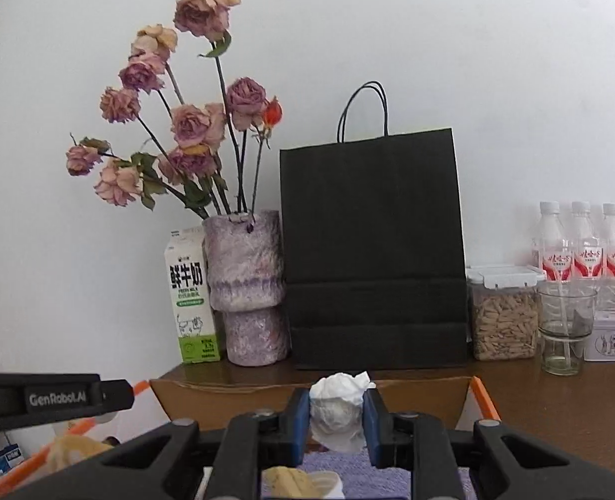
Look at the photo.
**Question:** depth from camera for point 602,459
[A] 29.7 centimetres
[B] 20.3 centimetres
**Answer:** B

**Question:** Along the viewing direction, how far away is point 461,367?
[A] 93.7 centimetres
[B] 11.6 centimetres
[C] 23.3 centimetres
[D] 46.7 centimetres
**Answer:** D

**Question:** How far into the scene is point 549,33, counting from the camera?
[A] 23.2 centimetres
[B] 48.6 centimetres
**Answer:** B

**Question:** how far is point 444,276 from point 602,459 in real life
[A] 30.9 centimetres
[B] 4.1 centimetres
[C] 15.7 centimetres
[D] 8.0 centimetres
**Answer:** A

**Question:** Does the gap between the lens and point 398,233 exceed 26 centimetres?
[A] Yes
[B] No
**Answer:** A

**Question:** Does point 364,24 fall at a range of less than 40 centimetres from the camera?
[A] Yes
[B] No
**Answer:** B

